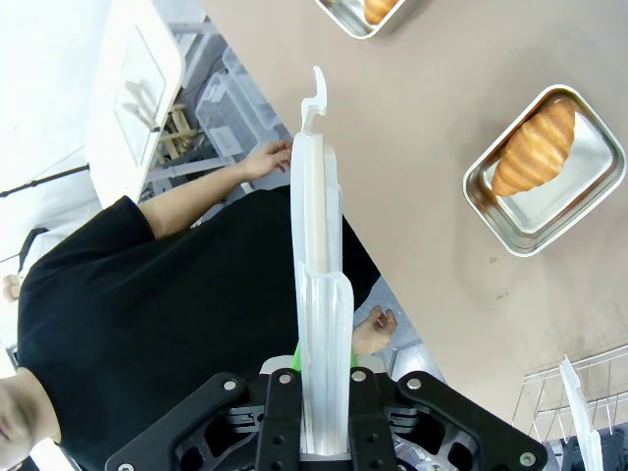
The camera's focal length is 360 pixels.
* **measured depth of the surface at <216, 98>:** 1880 mm
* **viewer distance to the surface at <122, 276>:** 485 mm
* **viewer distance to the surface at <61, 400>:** 369 mm
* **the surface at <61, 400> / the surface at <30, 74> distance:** 1671 mm
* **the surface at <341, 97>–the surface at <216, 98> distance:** 1598 mm
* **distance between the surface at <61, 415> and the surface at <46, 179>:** 1723 mm
